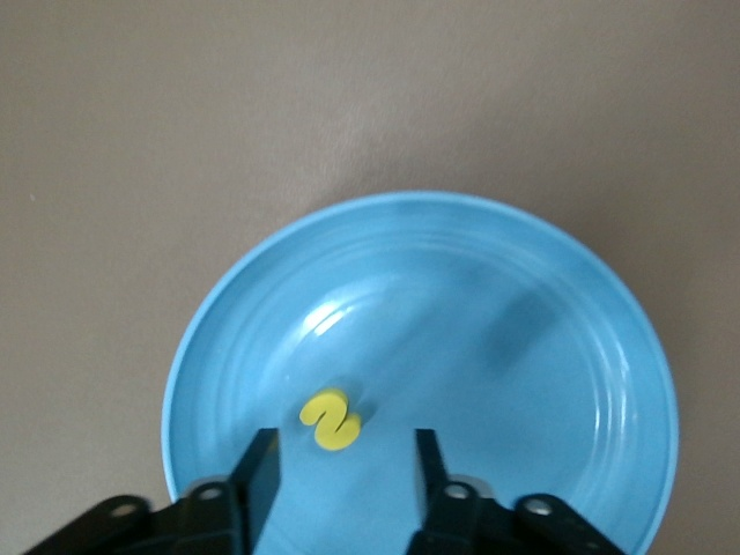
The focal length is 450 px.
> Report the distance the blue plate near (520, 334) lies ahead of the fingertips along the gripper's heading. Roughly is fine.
2cm
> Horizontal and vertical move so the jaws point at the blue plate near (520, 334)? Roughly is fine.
right by 7cm, up by 4cm
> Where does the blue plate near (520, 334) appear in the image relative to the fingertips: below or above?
above
